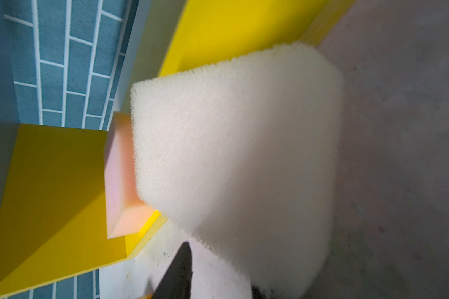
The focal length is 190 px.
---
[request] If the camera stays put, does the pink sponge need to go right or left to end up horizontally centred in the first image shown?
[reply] Right
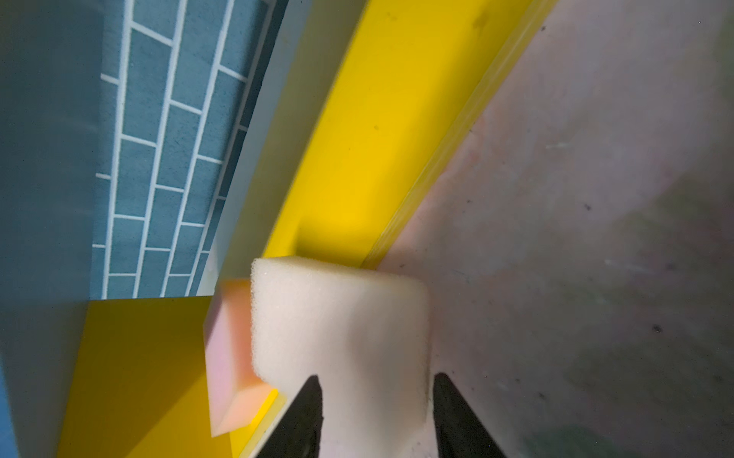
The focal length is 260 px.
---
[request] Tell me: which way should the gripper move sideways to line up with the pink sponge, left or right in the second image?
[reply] Left
